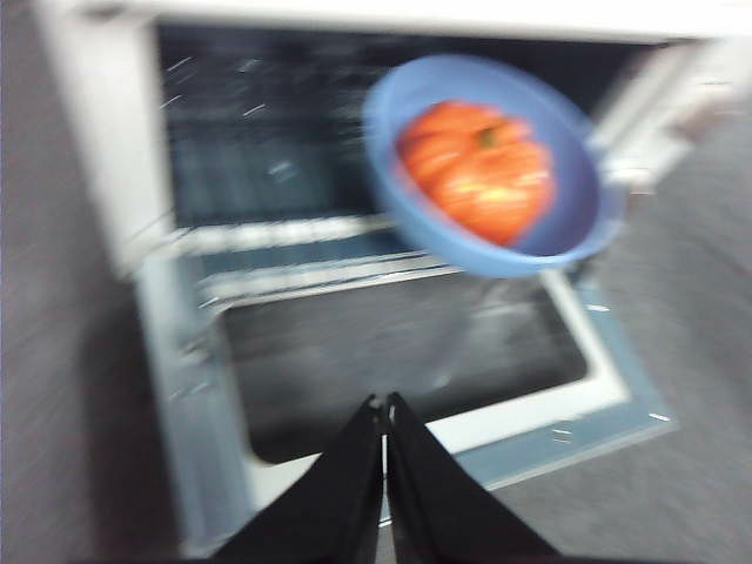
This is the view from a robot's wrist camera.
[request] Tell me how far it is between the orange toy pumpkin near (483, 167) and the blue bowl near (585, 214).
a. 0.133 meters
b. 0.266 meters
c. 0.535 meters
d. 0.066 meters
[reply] d
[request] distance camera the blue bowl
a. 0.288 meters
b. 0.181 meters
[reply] a
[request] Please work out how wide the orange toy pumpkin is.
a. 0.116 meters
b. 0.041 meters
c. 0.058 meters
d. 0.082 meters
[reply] d
